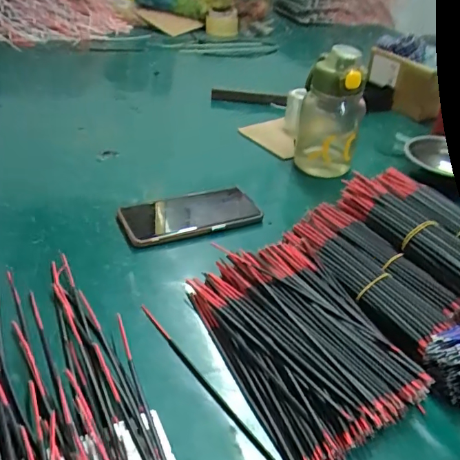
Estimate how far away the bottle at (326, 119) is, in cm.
63.4
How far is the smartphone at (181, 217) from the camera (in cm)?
53.2
